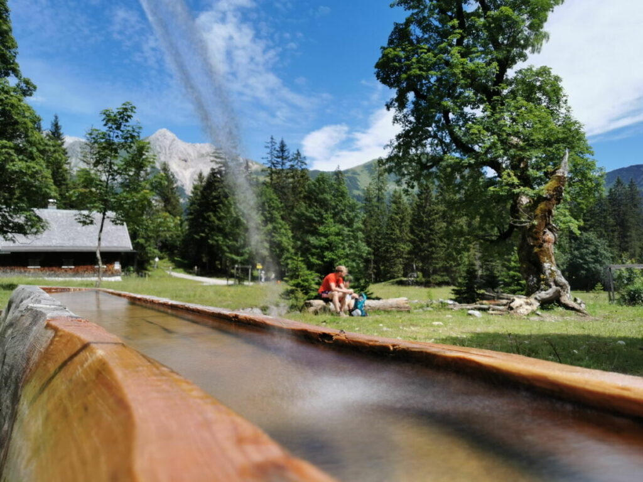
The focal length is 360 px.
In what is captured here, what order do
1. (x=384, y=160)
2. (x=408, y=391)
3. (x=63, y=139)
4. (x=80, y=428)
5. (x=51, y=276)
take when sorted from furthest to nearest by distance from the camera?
(x=63, y=139)
(x=51, y=276)
(x=384, y=160)
(x=408, y=391)
(x=80, y=428)

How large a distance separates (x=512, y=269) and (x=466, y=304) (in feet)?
34.9

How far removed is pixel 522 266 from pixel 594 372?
12448mm

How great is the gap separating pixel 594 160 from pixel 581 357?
1089cm

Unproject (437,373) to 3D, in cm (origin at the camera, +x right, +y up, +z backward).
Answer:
(73, -83, -226)

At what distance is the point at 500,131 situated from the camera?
484 inches

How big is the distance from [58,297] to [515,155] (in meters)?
15.7

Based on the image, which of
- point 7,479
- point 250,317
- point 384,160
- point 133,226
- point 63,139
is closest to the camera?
point 7,479

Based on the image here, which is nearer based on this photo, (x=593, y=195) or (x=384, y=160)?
(x=593, y=195)

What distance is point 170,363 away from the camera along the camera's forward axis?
2979mm

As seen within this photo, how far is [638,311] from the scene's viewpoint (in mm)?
11422

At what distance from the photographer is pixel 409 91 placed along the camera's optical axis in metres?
14.8

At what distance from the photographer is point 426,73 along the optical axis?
1301cm

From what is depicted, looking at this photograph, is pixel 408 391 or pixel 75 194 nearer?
pixel 408 391

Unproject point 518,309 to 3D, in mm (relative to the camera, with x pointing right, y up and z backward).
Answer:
(5814, -2024, -10625)

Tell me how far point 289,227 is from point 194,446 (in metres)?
29.8

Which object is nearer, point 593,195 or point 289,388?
point 289,388

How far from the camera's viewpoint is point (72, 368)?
1735mm

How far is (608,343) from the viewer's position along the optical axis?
19.1 feet

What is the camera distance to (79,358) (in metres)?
1.77

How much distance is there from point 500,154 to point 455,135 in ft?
7.71

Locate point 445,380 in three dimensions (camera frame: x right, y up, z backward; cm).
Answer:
(75, -84, -219)

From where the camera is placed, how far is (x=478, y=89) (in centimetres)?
1391
